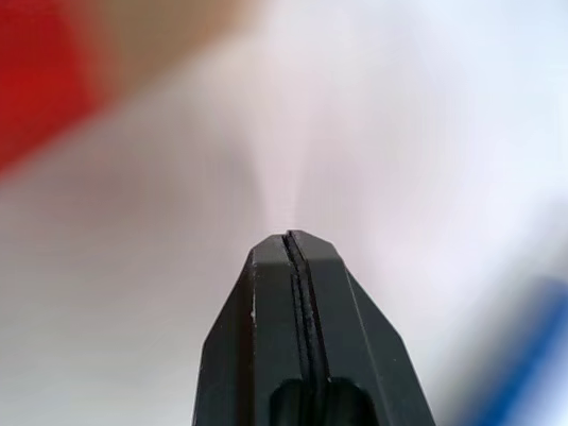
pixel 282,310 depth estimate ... 7 centimetres
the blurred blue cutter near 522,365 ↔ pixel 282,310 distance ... 10 centimetres
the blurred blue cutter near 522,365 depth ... 13 centimetres
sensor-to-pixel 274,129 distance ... 13 centimetres
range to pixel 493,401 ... 12 centimetres
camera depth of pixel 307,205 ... 13 centimetres
